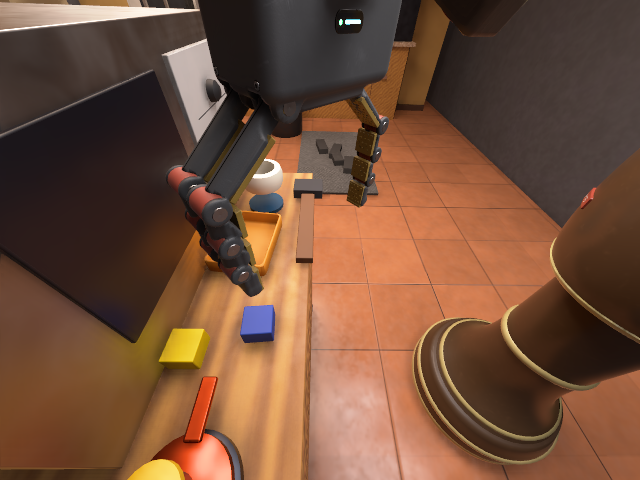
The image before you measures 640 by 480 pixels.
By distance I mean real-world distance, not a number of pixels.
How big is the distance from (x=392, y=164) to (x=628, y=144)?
1603mm

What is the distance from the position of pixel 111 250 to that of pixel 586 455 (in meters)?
1.684

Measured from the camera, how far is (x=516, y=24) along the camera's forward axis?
7.729 feet

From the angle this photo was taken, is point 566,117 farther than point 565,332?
Yes

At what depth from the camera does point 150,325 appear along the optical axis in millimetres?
319

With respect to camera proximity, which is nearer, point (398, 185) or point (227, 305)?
point (227, 305)

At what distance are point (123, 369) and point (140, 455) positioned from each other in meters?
0.110

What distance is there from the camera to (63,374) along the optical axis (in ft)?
0.684

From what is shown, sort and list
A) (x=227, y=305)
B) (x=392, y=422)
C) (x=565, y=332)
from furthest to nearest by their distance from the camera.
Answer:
(x=392, y=422) → (x=565, y=332) → (x=227, y=305)

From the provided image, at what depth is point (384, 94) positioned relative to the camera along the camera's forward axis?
328.5 centimetres

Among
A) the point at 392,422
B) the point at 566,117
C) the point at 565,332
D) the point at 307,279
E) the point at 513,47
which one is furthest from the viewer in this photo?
the point at 513,47

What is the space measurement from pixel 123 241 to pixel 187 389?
0.733 feet

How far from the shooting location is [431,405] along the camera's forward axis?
95.8 centimetres

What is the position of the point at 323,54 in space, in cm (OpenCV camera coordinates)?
(0.2, -8.2, 10.3)

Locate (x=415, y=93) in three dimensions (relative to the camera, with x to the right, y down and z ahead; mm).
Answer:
(1514, -2322, 3714)

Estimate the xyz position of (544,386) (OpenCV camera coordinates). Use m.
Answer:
(0.667, 0.435, 0.696)

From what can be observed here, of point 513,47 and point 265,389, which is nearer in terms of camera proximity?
point 265,389

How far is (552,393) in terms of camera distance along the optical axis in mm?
703

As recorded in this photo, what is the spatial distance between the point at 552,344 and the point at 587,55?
2.404m

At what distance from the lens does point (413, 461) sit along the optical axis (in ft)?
2.982

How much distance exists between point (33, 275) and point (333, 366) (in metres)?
1.155

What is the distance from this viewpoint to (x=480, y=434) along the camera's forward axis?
83.2 centimetres

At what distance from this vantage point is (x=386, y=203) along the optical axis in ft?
6.776
